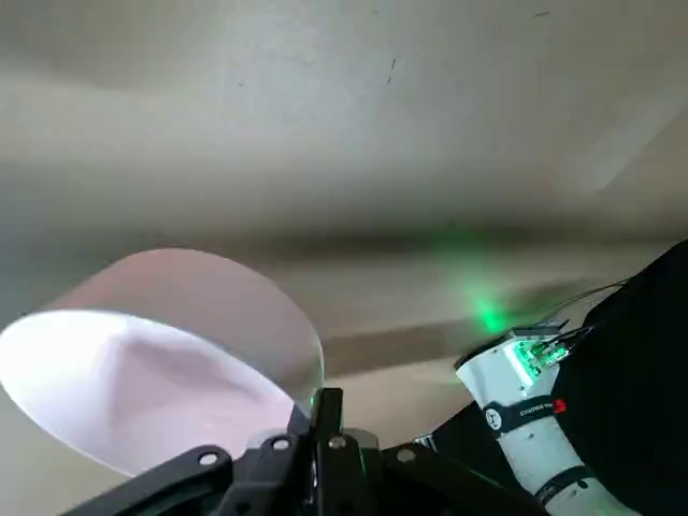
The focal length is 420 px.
1. What is the depth value of the spot at pixel (620, 317), in cm? Just the number.
72.3
2. Which is the more distant of the spot at pixel (545, 246) and the spot at pixel (553, 175)?
spot at pixel (545, 246)
3. What's the 3D distance the spot at pixel (447, 151) to the spot at pixel (620, 317), in cm? Just the number.
58.5
4. Pick the farther one: the spot at pixel (564, 138) or the spot at pixel (39, 294).
spot at pixel (564, 138)
